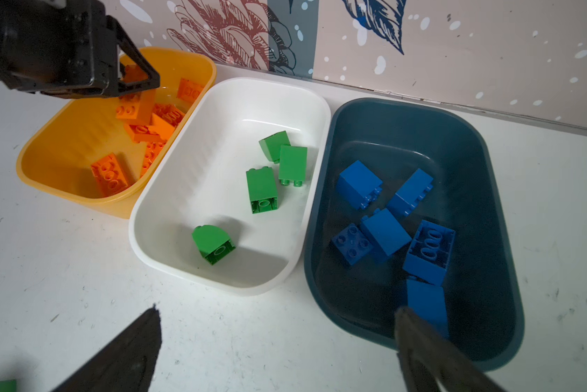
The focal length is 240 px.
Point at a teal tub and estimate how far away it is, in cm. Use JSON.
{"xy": [488, 181], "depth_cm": 22.8}
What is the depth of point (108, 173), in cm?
30.7
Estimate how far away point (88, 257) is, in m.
0.268
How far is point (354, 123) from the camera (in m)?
0.309
